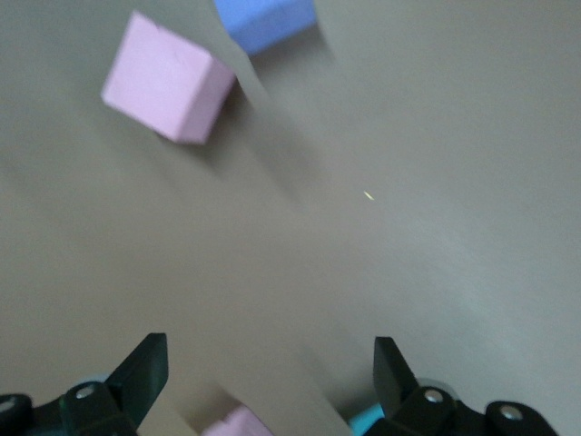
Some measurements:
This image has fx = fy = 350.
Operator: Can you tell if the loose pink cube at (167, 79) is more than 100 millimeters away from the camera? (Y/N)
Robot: Y
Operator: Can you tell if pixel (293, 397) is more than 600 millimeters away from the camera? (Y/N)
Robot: N
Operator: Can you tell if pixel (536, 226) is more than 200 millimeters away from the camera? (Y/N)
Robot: Y
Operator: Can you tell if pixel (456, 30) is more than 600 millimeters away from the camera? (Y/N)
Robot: N
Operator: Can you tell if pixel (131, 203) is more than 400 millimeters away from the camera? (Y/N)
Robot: N
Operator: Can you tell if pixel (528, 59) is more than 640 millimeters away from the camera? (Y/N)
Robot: N
